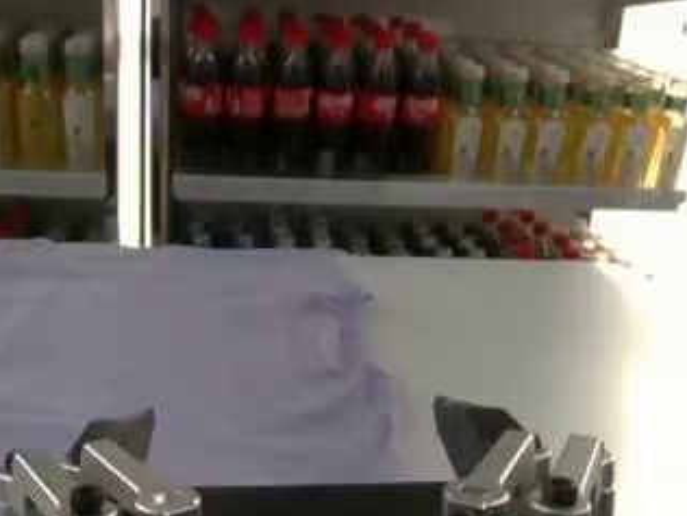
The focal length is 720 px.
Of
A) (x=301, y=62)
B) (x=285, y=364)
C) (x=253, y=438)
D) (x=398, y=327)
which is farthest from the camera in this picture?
(x=301, y=62)

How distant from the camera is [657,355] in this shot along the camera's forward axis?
1.521ft

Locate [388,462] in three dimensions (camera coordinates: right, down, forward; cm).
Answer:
(2.0, 9.6, 34.1)

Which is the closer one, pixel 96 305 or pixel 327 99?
pixel 96 305

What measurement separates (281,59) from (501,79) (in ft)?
0.867

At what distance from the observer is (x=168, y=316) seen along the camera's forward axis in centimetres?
43.9

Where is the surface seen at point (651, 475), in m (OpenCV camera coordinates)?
(0.146, 0.104, 0.355)

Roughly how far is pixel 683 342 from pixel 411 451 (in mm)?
231

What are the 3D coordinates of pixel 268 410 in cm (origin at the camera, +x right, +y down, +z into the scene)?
(-3.9, 7.7, 36.5)

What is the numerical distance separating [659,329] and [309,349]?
0.240 m

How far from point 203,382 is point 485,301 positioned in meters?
0.214

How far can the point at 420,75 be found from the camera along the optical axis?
86.2cm

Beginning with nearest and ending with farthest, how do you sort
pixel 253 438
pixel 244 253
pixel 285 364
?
pixel 253 438 < pixel 285 364 < pixel 244 253

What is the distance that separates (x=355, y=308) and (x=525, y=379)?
0.117 metres

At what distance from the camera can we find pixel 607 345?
0.468m

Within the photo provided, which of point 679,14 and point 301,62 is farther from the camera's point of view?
point 679,14

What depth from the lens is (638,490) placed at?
1.128 ft

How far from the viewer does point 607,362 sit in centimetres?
44.8

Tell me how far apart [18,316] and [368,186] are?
481mm

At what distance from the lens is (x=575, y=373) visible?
43.3 cm

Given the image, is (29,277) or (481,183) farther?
(481,183)

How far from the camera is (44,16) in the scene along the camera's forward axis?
0.926m

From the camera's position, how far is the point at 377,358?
0.424m
